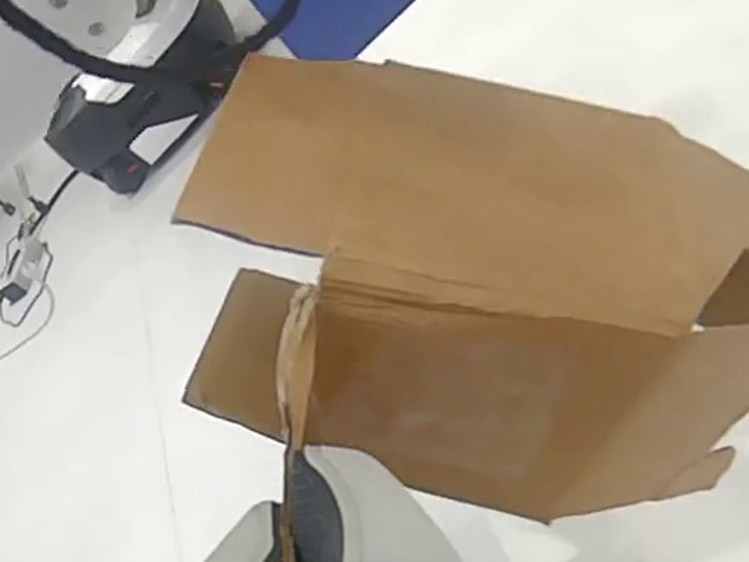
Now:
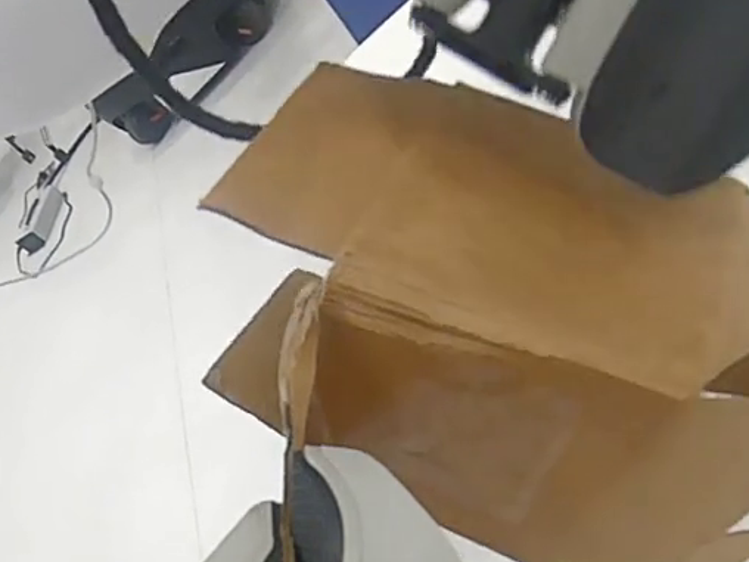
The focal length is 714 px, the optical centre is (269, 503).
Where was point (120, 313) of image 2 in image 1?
[101, 358]
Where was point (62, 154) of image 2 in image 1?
[42, 205]
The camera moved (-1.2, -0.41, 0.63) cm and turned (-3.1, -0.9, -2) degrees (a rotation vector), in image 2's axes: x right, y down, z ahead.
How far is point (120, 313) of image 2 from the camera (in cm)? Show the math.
Same point in image 1: (101, 358)
Lens distortion: small
Without the rotation = (101, 358) rotated by (3.1, 0.9, 2) degrees = (117, 312)
Shift in x = 117 - 120 = -3 px, too small to triangulate
Depth ≈ 199.7 cm
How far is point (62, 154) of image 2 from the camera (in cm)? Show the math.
Same point in image 1: (42, 205)
Lens distortion: too large to triangulate
Depth ≈ 282.9 cm
